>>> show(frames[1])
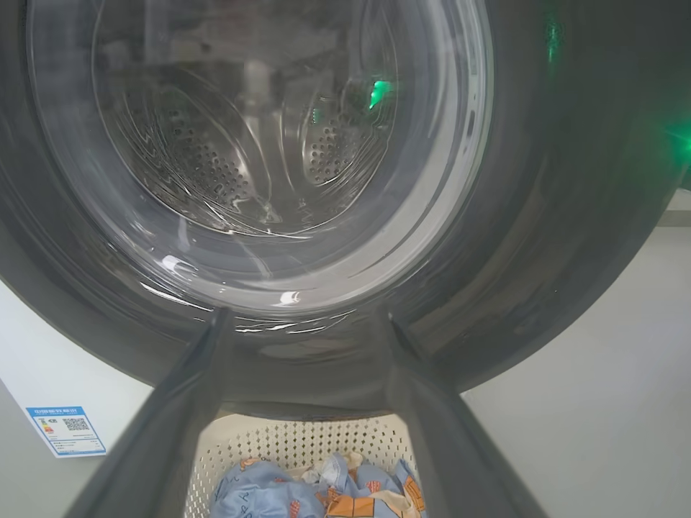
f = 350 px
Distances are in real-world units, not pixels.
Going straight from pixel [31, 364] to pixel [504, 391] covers 71.1 centimeters.
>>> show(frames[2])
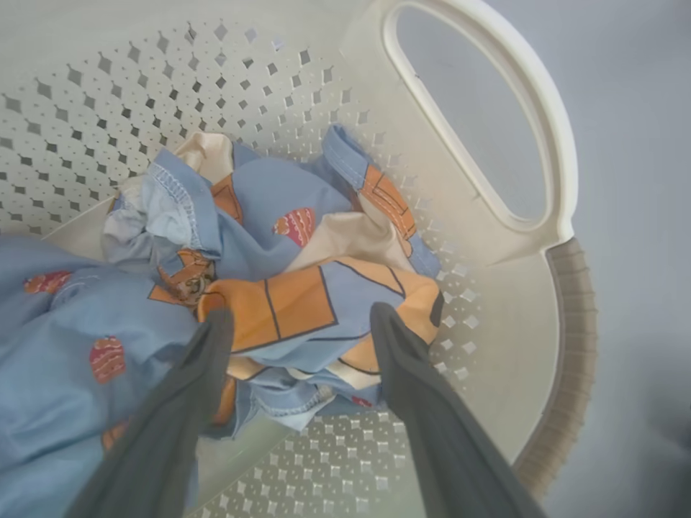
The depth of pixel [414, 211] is 17.3 centimeters.
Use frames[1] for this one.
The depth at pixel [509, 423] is 59.6 centimeters.
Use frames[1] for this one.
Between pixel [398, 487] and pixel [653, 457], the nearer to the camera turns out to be pixel [398, 487].
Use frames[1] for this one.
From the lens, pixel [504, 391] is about 65.5 centimeters away.
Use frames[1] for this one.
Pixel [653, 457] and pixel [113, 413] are 80.1 centimeters apart.
